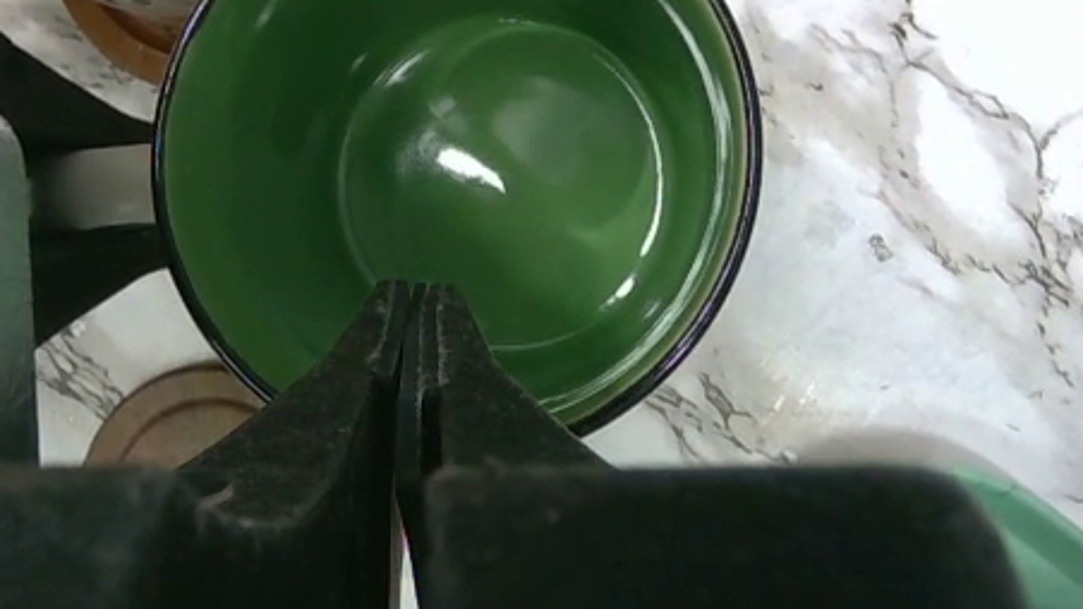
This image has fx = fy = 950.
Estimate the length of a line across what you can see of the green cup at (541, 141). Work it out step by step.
Actual span ~ 10.2 cm
Opposite edges: (161, 98), (759, 167)
Span in the image = sqrt((759 - 161)**2 + (167 - 98)**2) = 602 px
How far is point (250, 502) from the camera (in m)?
0.069
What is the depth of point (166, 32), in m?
0.281
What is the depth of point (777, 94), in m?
0.265
